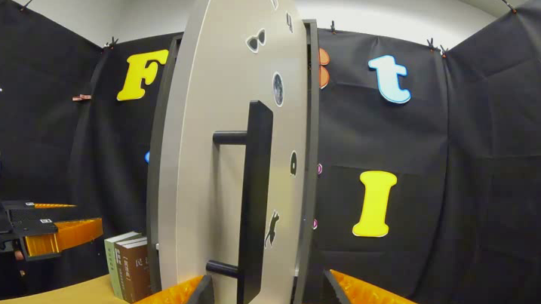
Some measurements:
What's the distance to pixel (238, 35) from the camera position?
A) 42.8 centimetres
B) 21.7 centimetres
B
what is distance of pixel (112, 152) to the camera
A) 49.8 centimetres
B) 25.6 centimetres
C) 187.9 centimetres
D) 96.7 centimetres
D
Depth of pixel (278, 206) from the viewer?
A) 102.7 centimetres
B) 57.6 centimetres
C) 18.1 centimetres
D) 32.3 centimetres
D
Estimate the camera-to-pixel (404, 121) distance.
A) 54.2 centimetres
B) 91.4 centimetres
B
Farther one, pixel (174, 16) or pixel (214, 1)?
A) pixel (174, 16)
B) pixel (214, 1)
A
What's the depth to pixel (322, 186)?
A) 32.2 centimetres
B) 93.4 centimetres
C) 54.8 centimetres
B
